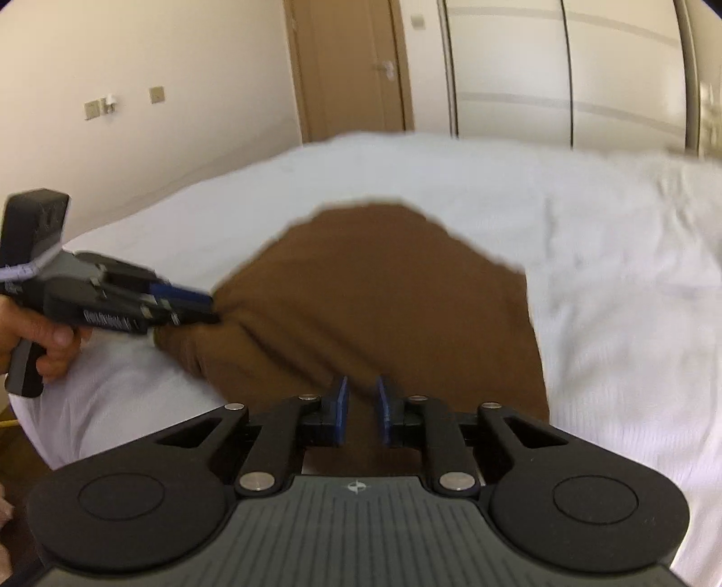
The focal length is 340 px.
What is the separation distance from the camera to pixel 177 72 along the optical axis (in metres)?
1.264

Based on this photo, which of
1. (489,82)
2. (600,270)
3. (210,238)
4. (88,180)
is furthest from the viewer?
(489,82)

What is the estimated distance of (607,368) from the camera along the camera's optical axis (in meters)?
0.169

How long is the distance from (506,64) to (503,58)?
46mm

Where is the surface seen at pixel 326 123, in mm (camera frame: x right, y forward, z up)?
(-242, 2211, 1363)

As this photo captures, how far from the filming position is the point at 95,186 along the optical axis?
1110 mm

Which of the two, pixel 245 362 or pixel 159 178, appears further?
pixel 159 178

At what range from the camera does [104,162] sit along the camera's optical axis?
1.113 meters

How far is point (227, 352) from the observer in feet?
0.674

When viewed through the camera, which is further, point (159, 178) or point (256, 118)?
point (256, 118)

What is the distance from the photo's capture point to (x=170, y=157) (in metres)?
1.439

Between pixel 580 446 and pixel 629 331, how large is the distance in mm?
205

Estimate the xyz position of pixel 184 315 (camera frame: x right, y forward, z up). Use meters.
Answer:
(-0.139, 0.241, -0.005)

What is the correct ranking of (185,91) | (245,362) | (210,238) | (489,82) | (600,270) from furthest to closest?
(489,82) → (185,91) → (210,238) → (600,270) → (245,362)

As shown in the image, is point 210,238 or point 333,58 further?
point 333,58

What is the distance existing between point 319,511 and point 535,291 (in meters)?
0.310

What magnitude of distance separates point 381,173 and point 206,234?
15.08 inches

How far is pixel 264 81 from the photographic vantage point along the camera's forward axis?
1.838m

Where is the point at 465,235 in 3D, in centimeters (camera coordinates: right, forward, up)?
(14.1, 42.7, 9.8)

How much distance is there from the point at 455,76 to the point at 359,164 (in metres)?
1.651

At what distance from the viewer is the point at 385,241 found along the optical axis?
0.860 feet

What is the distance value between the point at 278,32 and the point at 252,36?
0.288 m

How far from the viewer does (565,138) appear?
1.616m
